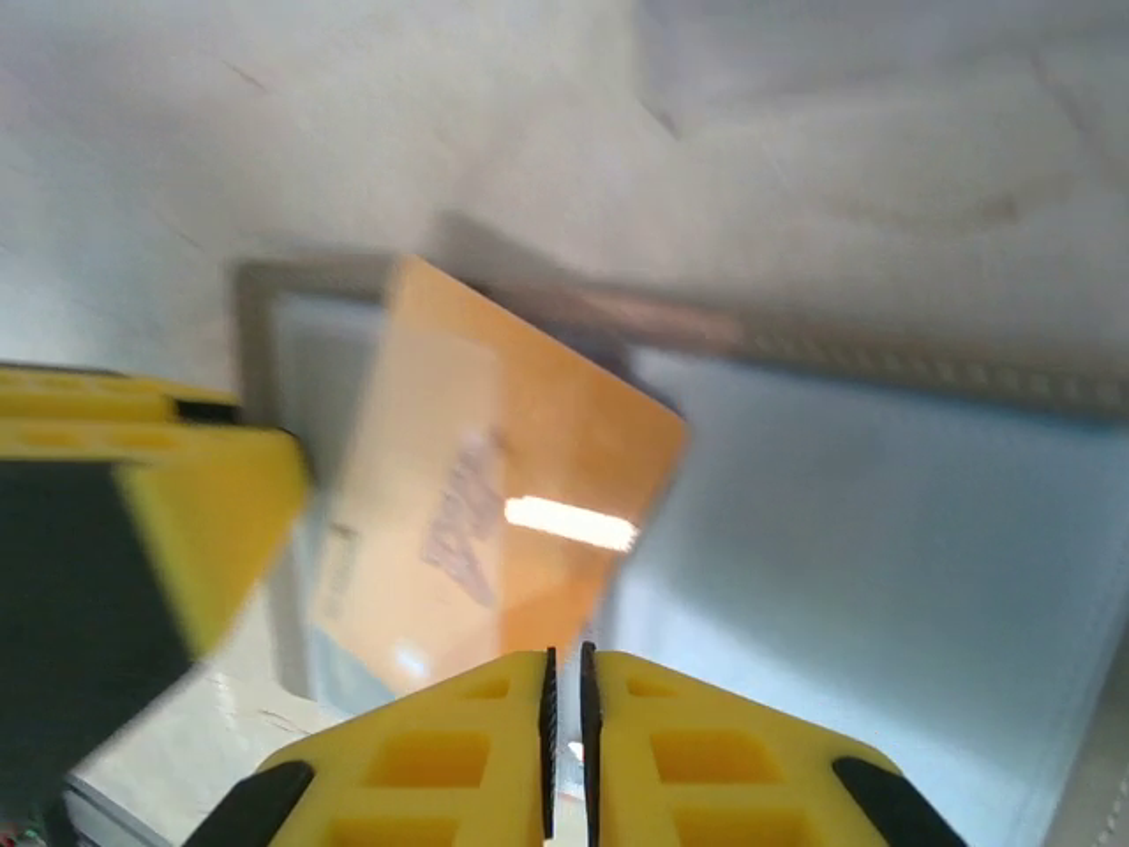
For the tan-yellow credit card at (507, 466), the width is 2 inches.
